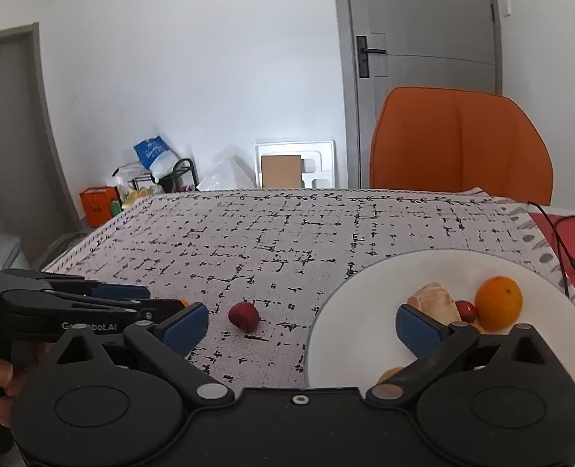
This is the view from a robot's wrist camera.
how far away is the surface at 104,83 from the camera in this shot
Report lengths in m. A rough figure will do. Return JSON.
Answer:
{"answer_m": 1.75}
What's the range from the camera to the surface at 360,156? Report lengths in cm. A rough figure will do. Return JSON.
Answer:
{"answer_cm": 160}
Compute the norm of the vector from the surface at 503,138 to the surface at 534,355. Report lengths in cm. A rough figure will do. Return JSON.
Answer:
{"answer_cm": 72}
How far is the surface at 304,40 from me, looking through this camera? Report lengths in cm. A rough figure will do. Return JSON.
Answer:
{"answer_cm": 136}
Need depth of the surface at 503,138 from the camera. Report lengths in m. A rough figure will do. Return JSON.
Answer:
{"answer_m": 0.56}
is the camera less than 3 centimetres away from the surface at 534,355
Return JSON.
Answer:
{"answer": false}
